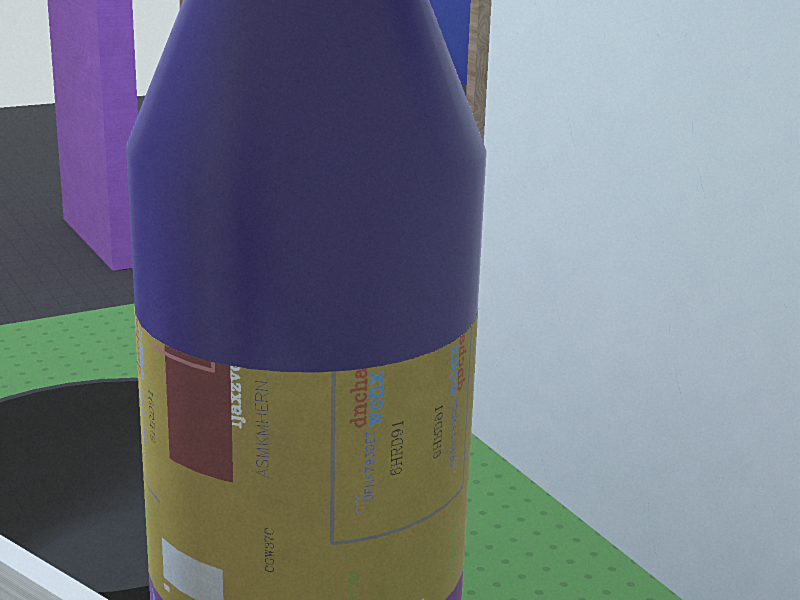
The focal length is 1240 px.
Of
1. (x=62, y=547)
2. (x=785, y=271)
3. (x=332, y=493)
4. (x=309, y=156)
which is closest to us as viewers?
(x=309, y=156)

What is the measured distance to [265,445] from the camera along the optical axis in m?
0.25

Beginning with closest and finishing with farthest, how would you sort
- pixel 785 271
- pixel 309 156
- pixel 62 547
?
pixel 309 156, pixel 62 547, pixel 785 271

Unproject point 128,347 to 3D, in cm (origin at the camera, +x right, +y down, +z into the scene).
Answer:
(-13.5, 2.4, 61.7)

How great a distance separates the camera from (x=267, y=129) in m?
0.23

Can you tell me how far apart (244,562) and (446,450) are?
0.160 ft

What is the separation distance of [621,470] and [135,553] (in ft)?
1.09

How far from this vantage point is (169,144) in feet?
0.78

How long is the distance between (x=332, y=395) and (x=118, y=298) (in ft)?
9.11

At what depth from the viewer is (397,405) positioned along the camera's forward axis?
0.25m

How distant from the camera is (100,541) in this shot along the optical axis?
448 mm

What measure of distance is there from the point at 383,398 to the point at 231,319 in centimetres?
3.4

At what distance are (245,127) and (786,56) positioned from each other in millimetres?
373

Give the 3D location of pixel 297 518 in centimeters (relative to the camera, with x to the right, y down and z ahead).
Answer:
(-2.1, 4.5, 25.5)

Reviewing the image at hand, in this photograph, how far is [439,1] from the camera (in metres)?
5.36

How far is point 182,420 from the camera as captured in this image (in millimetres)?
256

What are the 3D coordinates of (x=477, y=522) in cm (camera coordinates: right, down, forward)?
(3.0, 8.5, 47.5)

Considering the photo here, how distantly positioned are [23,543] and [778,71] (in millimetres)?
368

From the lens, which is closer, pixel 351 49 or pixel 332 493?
pixel 351 49

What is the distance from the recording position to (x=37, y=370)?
58.9 centimetres

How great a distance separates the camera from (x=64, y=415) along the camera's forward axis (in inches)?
18.75

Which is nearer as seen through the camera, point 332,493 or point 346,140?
point 346,140
